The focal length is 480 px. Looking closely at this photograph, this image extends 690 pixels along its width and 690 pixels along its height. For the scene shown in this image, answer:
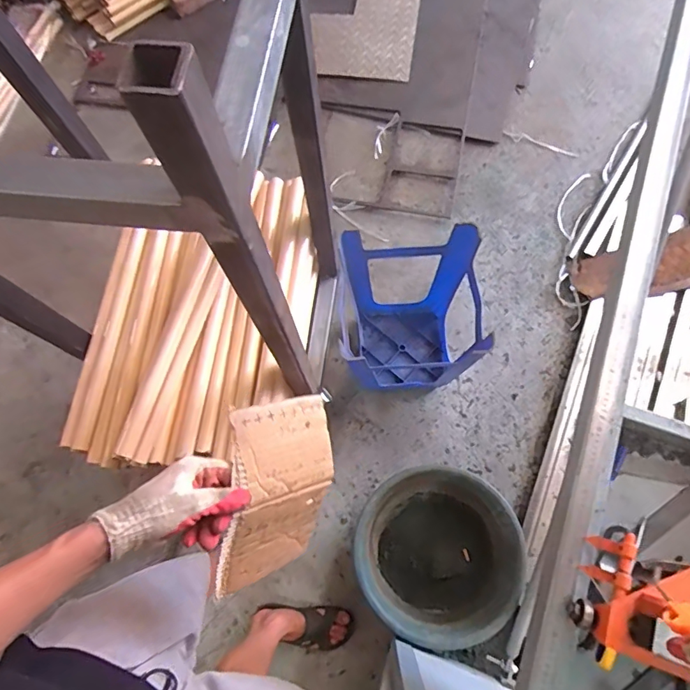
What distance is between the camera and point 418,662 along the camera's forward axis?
101.8 cm

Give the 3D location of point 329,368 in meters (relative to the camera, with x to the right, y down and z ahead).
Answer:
(-0.047, 0.072, 1.445)

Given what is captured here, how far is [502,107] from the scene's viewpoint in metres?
1.703

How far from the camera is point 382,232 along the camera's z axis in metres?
1.618

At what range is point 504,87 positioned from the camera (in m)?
1.727

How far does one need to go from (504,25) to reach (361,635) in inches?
84.39

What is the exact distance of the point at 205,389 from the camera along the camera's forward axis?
2.851 feet

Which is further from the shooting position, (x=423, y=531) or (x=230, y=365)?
(x=423, y=531)

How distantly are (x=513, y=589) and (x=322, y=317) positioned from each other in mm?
775

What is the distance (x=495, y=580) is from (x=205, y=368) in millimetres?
872

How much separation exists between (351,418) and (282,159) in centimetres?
90.7

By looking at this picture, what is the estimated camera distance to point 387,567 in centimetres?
122.7

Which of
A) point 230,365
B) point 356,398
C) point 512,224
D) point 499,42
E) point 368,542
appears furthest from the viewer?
point 499,42

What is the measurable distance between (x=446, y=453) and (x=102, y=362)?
3.012 ft

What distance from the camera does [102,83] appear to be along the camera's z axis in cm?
176.6

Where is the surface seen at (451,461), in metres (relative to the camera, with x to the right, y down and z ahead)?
(0.301, 0.328, 1.347)

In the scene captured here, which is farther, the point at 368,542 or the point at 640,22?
the point at 640,22

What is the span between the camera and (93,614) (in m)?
0.592

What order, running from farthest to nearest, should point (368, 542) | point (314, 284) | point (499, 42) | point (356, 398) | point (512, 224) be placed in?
1. point (499, 42)
2. point (512, 224)
3. point (356, 398)
4. point (368, 542)
5. point (314, 284)

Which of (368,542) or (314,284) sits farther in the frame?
(368,542)

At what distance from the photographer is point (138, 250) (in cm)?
91.4

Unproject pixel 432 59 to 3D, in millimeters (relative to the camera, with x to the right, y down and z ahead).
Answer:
(318, -1042, 1747)

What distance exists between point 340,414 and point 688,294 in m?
1.090
